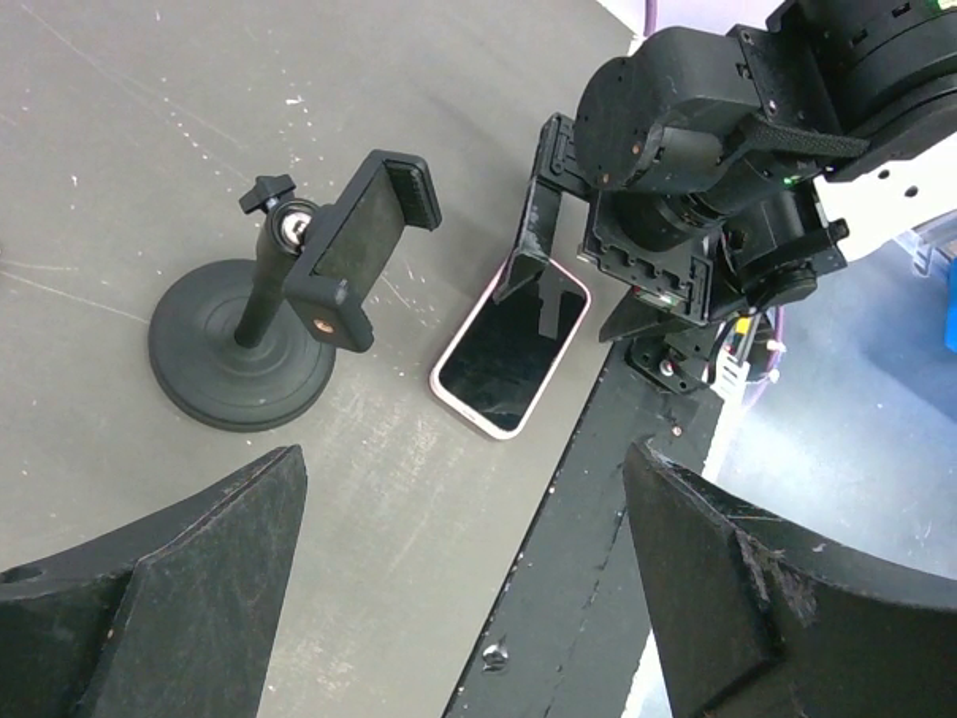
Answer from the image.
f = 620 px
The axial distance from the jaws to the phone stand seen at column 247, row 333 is 169 mm.
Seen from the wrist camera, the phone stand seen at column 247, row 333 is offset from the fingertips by 124 mm to the left.
